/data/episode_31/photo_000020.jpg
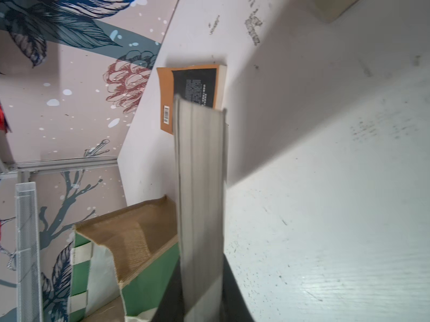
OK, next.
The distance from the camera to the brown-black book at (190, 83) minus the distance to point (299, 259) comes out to 11.0 cm.
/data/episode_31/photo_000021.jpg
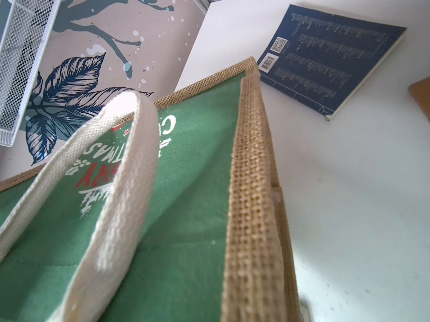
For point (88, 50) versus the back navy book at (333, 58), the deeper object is point (88, 50).
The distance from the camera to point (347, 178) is 27.1 cm.
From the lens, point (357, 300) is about 24.2 cm away.
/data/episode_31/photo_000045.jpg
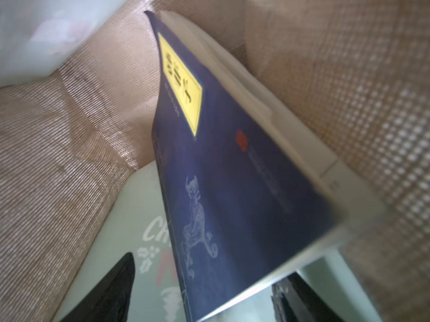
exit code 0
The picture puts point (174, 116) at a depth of 13.1 cm.
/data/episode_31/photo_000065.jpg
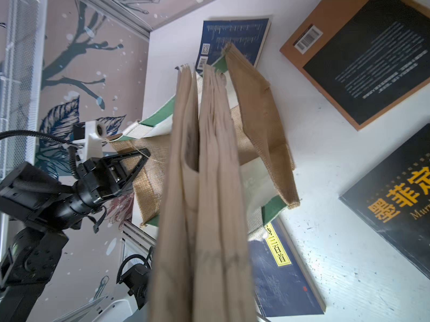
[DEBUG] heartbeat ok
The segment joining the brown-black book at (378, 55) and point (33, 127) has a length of 71.5 cm.
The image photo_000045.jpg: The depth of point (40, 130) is 13.7 cm.
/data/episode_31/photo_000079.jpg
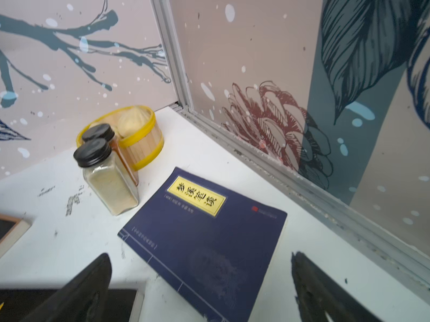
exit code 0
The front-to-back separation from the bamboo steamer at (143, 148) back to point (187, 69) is 18.5 cm.
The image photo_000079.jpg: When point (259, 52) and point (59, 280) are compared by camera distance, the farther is point (259, 52).
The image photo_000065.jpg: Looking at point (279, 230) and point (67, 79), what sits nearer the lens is point (279, 230).
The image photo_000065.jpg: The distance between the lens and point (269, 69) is 40.8 cm.
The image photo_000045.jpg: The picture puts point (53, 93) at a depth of 15.1 cm.
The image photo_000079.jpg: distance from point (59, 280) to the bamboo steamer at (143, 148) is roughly 21.2 cm
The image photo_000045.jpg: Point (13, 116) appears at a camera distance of 12.8 cm.
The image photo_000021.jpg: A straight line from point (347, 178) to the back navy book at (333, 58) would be 17.8 cm long.
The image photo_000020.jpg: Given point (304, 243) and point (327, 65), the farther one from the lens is point (304, 243).
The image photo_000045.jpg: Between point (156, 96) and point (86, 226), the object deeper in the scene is point (156, 96).
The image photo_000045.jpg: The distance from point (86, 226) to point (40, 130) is 8.4 cm.
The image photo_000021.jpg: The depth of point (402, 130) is 24.7 cm.
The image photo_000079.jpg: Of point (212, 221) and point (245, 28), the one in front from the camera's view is point (212, 221).
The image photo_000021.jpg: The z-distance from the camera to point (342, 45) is 29.7 cm.
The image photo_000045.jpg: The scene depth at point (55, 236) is 12.7 cm.
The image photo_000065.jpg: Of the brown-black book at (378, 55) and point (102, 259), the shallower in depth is the brown-black book at (378, 55).
